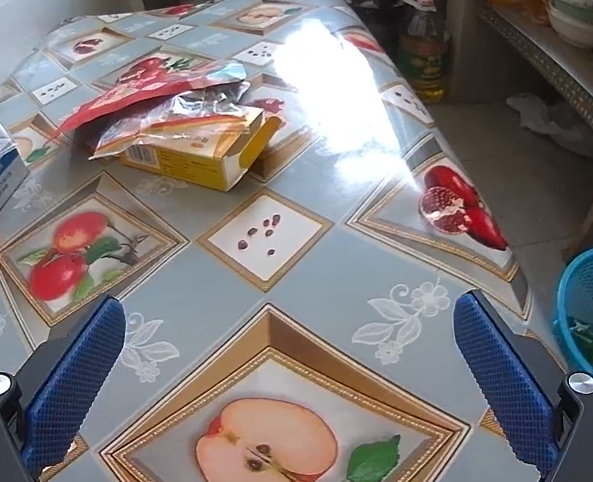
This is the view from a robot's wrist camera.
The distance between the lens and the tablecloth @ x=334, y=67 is 41 cm.
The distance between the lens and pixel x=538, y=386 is 7 cm.
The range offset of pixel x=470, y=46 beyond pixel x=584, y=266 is 46 cm.
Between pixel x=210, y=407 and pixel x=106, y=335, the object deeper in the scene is pixel x=210, y=407.
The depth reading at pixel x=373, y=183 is 29 cm.
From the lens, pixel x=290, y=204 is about 29 cm away.
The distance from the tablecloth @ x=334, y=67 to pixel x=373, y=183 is 19 cm.
